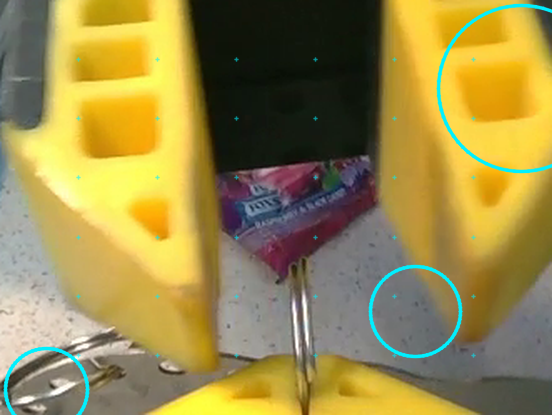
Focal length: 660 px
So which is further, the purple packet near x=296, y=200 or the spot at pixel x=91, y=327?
purple packet near x=296, y=200
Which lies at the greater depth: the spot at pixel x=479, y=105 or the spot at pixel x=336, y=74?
spot at pixel x=336, y=74
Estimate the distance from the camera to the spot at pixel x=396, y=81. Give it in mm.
104
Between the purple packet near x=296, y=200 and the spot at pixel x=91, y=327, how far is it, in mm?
153
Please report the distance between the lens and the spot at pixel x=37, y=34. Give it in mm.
96
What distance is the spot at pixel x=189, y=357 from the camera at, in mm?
80
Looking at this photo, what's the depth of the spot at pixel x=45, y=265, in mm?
411
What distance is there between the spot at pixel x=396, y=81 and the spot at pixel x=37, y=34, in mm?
56
